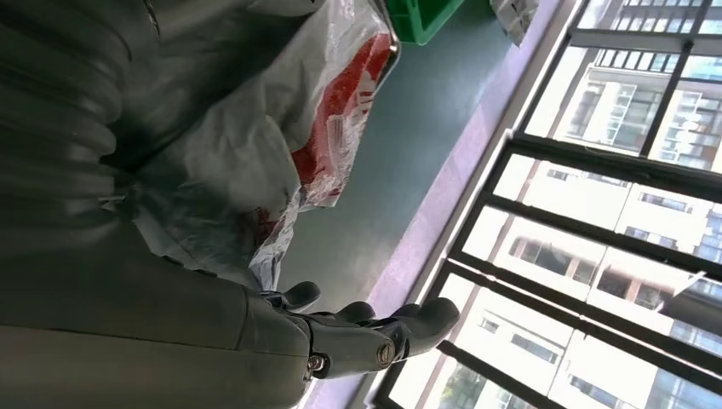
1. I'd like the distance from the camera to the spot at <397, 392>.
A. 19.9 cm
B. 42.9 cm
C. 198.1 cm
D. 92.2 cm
C
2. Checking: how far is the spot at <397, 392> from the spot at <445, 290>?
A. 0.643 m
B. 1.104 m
A
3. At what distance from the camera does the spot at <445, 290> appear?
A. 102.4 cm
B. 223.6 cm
B
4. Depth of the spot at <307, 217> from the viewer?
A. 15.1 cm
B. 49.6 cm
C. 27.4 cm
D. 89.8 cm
B
